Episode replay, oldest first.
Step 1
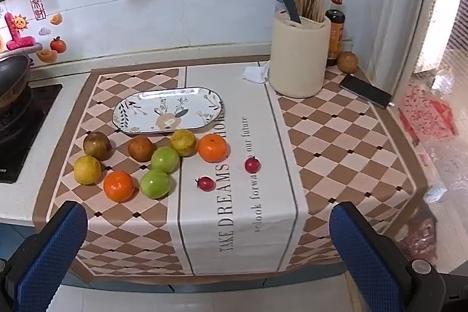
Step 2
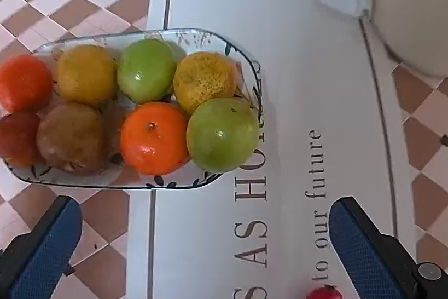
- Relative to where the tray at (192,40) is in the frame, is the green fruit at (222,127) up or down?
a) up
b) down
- b)
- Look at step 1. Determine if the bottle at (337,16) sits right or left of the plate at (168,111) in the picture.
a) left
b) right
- b)
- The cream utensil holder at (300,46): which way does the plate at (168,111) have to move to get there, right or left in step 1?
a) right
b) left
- a)
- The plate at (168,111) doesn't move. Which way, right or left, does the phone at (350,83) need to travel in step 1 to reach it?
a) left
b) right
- a)
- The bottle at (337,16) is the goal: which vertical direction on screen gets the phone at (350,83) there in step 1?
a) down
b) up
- b)
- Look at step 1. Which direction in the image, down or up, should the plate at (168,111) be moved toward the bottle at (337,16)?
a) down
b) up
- b)
